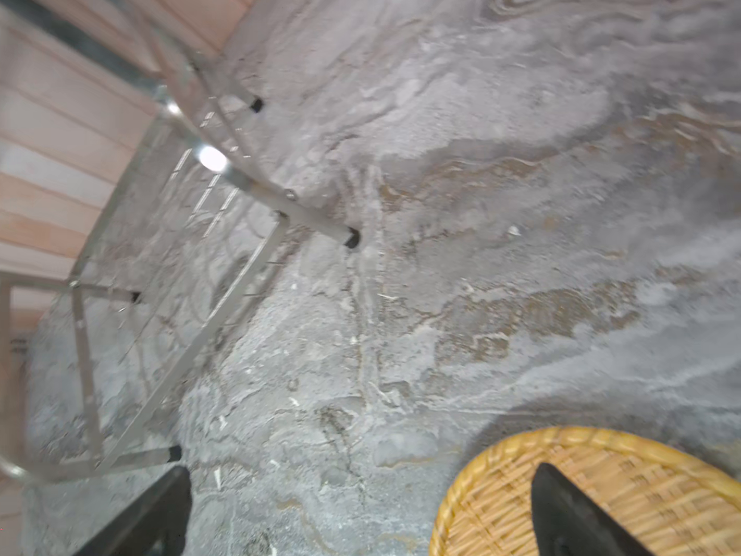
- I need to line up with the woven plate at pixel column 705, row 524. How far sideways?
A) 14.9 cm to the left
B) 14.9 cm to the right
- B
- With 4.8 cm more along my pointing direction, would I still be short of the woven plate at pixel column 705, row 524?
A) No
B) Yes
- A
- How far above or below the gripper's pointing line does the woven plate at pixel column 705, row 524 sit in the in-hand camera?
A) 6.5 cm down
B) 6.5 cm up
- A
